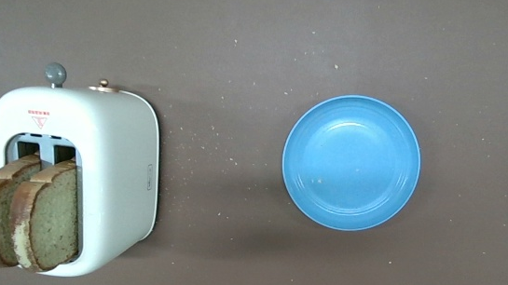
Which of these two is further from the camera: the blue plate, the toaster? The blue plate.
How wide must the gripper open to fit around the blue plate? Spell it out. Eight inches.
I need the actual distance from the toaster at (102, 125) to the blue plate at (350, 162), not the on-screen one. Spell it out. Thirteen inches.
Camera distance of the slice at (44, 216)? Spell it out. Fourteen inches.
